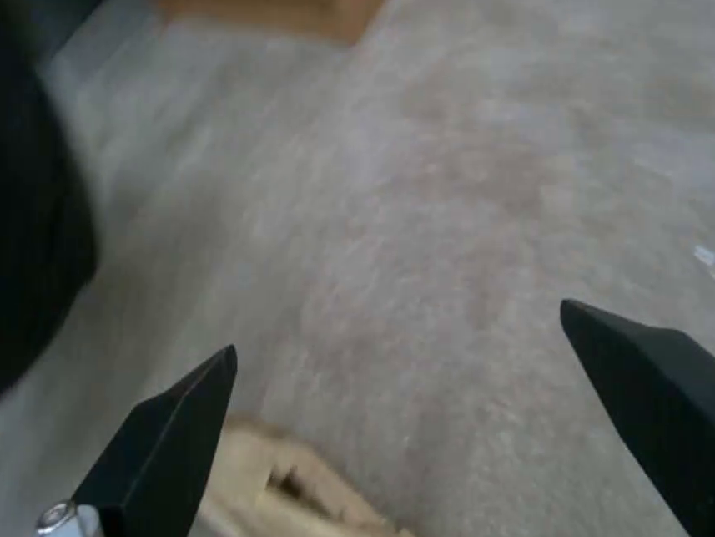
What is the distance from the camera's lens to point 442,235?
1.184ft

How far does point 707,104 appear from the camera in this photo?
1.198 ft

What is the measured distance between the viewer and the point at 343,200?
40.9 centimetres

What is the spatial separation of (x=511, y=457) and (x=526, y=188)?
0.186 metres

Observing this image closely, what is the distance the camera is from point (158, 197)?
47.6 centimetres

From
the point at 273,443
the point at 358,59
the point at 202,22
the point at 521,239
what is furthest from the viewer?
the point at 202,22

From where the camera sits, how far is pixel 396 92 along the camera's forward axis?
47.3 cm

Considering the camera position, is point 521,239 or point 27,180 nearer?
point 27,180

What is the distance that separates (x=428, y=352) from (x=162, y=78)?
0.523m

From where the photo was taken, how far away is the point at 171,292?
40.1 centimetres

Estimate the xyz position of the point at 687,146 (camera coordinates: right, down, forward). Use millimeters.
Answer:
(293, -81, 348)

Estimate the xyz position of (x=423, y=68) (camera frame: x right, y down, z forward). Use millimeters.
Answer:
(79, -180, 484)

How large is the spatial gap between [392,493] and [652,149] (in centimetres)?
32.1

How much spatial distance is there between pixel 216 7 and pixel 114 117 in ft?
0.657

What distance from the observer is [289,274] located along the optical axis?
37.9cm

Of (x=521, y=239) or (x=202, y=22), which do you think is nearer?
(x=521, y=239)

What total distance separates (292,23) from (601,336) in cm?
57.2

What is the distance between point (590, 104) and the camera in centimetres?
39.7

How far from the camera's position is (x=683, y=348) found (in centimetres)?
8.9

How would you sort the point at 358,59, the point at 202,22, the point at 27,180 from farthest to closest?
1. the point at 202,22
2. the point at 358,59
3. the point at 27,180

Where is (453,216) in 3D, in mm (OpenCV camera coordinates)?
(87, -35, 368)

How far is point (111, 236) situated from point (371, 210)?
297mm

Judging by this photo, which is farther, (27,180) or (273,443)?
(273,443)
